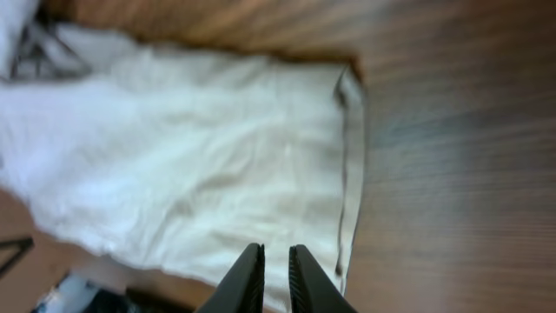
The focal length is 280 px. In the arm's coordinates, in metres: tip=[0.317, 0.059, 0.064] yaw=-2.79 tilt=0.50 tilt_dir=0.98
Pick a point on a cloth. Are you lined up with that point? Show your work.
Cloth: pixel (180, 157)
Where the gripper would land: (333, 139)
Gap right in the picture ≈ -0.112 m
Gap up in the picture ≈ -0.054 m
Picture right, in the arm's axes = (cos(yaw), sin(yaw)) = (cos(-2.79), sin(-2.79)) = (-0.939, -0.344)
Picture up, in the arm's axes = (-sin(yaw), cos(yaw)) = (0.344, -0.939)
Move = gap right * picture right + gap up * picture up = -0.112 * (-0.939, -0.344) + (-0.054) * (0.344, -0.939) = (0.087, 0.089) m
Goal = tip + move = (0.317, 0.059) + (0.087, 0.089) = (0.404, 0.148) m
Length of the move = sqrt(0.087^2 + 0.089^2) = 0.124 m
Lined up (within 0.02 m)? 0.124 >= 0.02, so no
